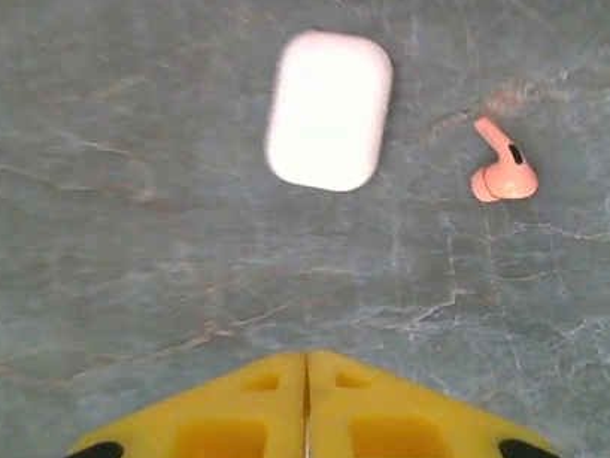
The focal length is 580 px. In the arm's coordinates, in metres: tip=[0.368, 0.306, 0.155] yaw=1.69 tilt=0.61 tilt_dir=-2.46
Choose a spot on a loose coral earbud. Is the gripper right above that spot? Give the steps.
Loose coral earbud: pixel (503, 163)
Going straight down, the gripper lands at: (433, 265)
Offset right in the picture ≈ 0.027 m
Offset up in the picture ≈ 0.038 m
Picture right, in the arm's axes = (cos(yaw), sin(yaw)) = (cos(1.69), sin(1.69)) = (-0.119, 0.993)
Picture up, in the arm's axes = (-sin(yaw), cos(yaw)) = (-0.993, -0.119)
Move = offset right × picture right + offset up × picture up = 0.027 × (-0.119, 0.993) + 0.038 × (-0.993, -0.119) = (-0.041, 0.022) m
Target = tip + move = (0.368, 0.306) + (-0.041, 0.022) = (0.327, 0.328) m
Distance to move = √((-0.041)² + 0.022²) = 0.047 m
Lined up (within 0.02 m)? 0.047 ≥ 0.02, so no
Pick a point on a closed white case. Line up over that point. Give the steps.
Closed white case: pixel (330, 109)
Going straight down, the gripper lands at: (433, 265)
Offset right in the picture ≈ -0.034 m
Offset up in the picture ≈ 0.059 m
Picture right, in the arm's axes = (cos(yaw), sin(yaw)) = (cos(1.69), sin(1.69)) = (-0.119, 0.993)
Picture up, in the arm's axes = (-sin(yaw), cos(yaw)) = (-0.993, -0.119)
Move = offset right × picture right + offset up × picture up = -0.034 × (-0.119, 0.993) + 0.059 × (-0.993, -0.119) = (-0.055, -0.041) m
Target = tip + move = (0.368, 0.306) + (-0.055, -0.041) = (0.313, 0.265) m
Distance to move = √((-0.055)² + (-0.041)²) = 0.069 m
Already lined up (within 0.02 m)? 0.069 ≥ 0.02, so no
